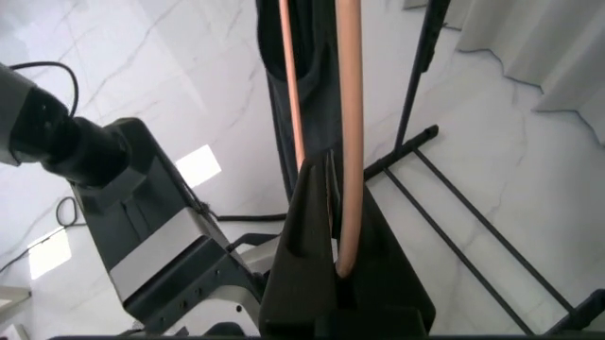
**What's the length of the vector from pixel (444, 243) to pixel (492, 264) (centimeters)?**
15.6 cm

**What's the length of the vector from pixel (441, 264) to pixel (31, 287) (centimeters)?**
150.7 cm

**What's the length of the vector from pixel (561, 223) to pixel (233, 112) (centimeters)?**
129.2 cm

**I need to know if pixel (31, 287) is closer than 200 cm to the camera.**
yes

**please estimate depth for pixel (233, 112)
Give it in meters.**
1.353 m

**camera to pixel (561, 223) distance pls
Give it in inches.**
39.1 in

